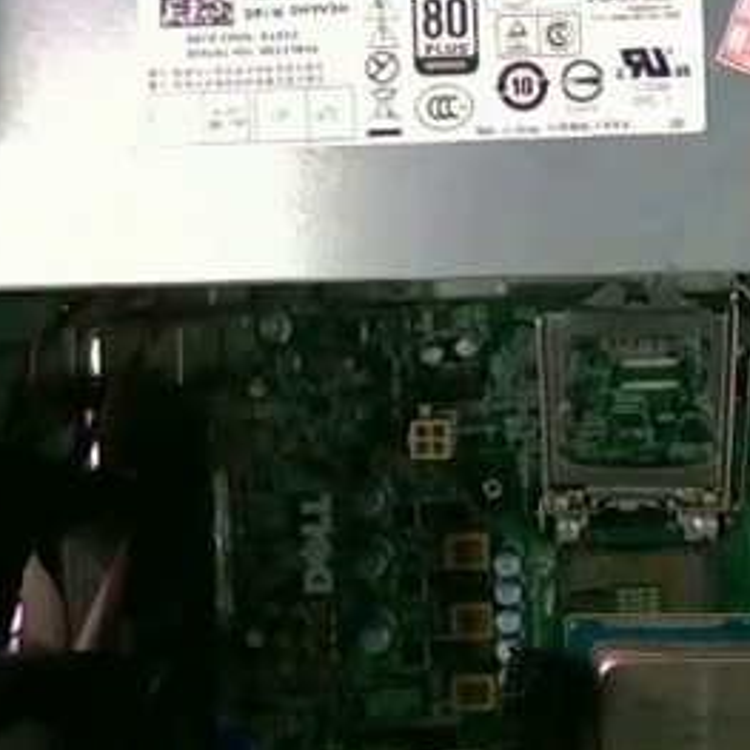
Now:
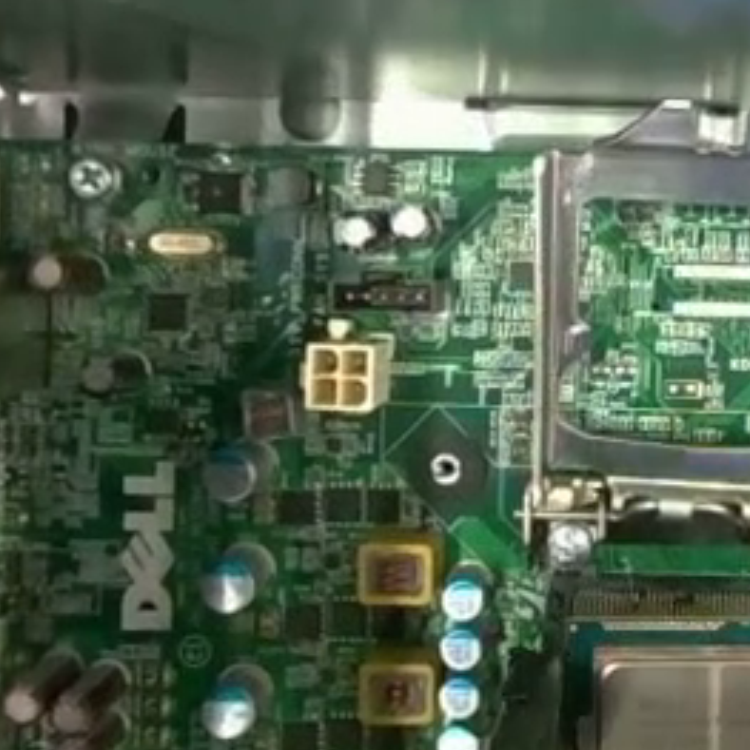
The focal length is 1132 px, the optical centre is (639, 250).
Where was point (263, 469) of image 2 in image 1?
[386, 494]
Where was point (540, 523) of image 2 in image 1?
[550, 517]
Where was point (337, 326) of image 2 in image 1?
[424, 408]
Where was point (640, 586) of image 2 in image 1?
[611, 552]
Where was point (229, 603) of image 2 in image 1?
[368, 574]
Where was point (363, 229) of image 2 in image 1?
[437, 353]
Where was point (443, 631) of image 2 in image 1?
[496, 583]
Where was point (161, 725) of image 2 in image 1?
[330, 649]
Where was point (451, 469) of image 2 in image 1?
[496, 488]
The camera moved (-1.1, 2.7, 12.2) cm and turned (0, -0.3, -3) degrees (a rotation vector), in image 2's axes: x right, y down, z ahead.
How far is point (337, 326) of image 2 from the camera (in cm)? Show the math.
In image 1: (424, 408)
Lens distortion: small
Without the rotation = (424, 408) rotated by (0, 0.3, 3) degrees = (422, 397)
Disparity in x = 422 − 337 = 85 px
Pixels from centre = 422 − 639 = -217 px
Depth = (focal length × move right − pixels from centre × move ahead) / disparity = (1132 × (-1.1) − (-217) × 12.2) / 85 = (-1245.2 − (-2647.4)) / 85 = 1402.2 / 85 = 16.5 cm
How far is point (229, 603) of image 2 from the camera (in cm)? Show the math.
In image 1: (368, 574)
Lens distortion: small
Without the rotation = (368, 574) rotated by (0, 0.3, 3) degrees = (358, 559)
Disparity in x = 358 − 229 = 129 px
Pixels from centre = 358 − 639 = -281 px
Depth = (focal length × move right − pixels from centre × move ahead) / disparity = (1132 × (-1.1) − (-281) × 12.2) / 129 = (-1245.2 − (-3428.2)) / 129 = 2183 / 129 = 16.9 cm
